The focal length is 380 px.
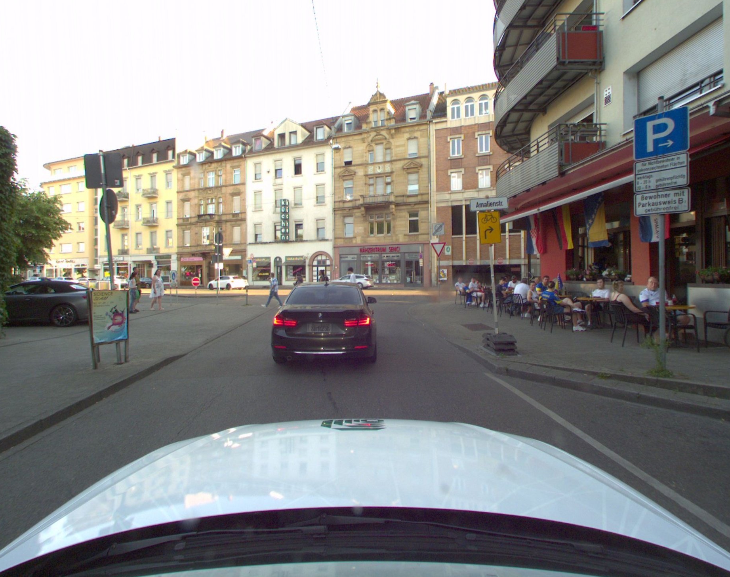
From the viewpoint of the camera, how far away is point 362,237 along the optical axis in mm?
41317

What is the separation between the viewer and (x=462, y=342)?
8.68 metres

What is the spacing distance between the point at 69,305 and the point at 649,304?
14.7 m

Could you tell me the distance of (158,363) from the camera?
21.7 feet

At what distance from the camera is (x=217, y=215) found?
47.7m

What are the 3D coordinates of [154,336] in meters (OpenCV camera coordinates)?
(-5.51, 1.24, 9.83)

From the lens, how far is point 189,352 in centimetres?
809

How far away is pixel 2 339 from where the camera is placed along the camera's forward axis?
8790mm

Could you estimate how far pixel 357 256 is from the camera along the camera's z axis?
1640 inches

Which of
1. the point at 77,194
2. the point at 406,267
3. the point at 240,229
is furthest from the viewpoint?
the point at 77,194

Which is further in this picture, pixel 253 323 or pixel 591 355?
pixel 253 323

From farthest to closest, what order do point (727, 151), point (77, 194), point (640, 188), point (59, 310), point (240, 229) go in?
point (77, 194), point (240, 229), point (59, 310), point (727, 151), point (640, 188)

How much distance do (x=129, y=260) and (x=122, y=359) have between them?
5574 centimetres

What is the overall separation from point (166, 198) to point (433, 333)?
169 ft

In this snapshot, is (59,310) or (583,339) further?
(59,310)

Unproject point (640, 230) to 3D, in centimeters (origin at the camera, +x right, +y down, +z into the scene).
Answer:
(634, -133, 914)

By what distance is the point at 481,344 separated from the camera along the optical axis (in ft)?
26.6

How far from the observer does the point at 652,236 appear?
8931 mm

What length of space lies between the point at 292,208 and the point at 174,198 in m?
18.4

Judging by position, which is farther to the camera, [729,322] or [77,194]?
[77,194]

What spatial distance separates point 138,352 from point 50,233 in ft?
63.3

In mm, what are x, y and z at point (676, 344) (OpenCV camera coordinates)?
(5856, 1037, 7583)

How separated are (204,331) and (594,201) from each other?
11.4 metres
